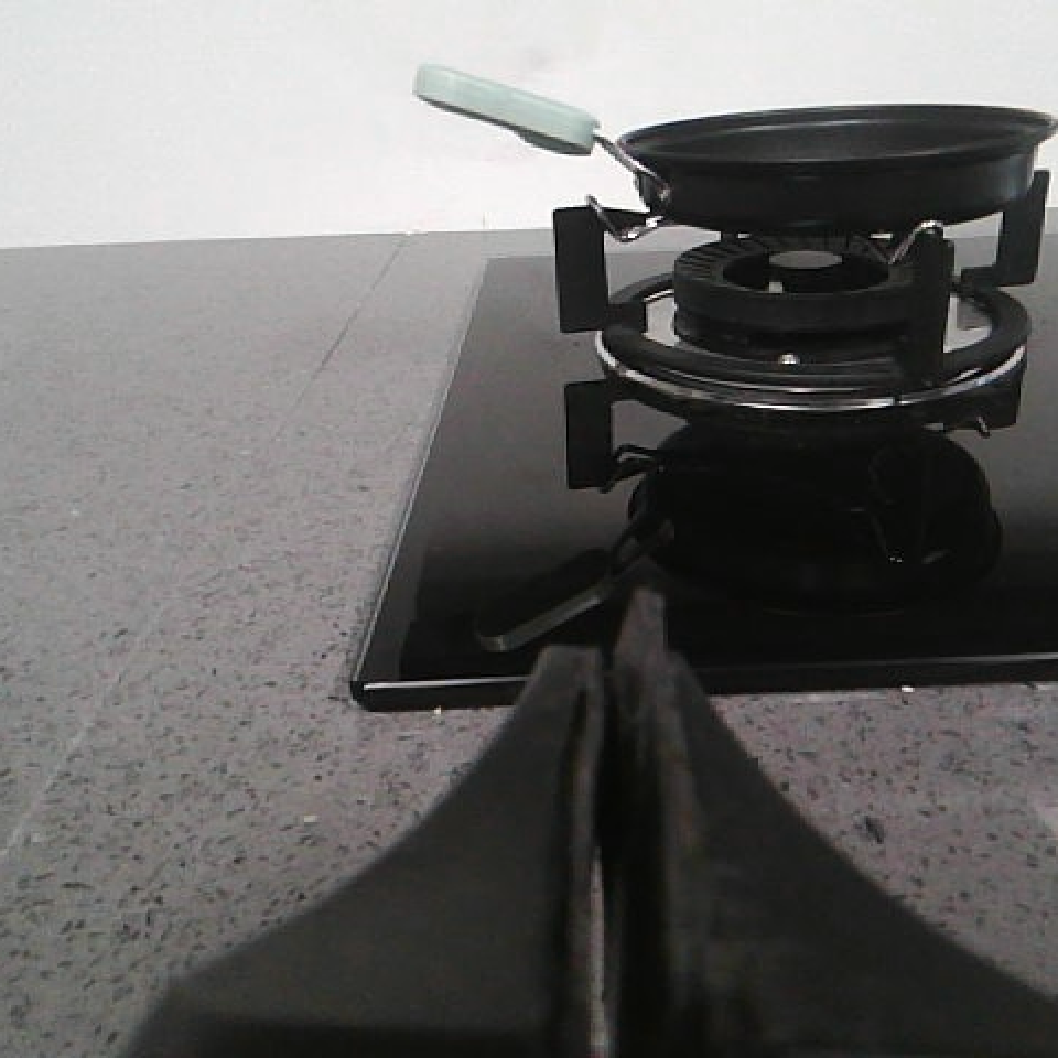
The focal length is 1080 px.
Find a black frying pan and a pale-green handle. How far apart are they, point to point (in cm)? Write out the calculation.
Black frying pan: pixel (757, 175), depth ≈ 35.5 cm
Pale-green handle: pixel (556, 126), depth ≈ 37.9 cm
Offset across the image ≈ 7.1 cm
Depth offset = 37.9 − 35.5 = 2.4 cm
Distance = √(offset across the image² + depth offset²) = √(7.1² + 2.4²) = 7.5 cm
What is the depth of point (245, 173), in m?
0.686
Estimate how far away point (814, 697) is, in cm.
24.5
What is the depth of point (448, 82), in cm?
36.7
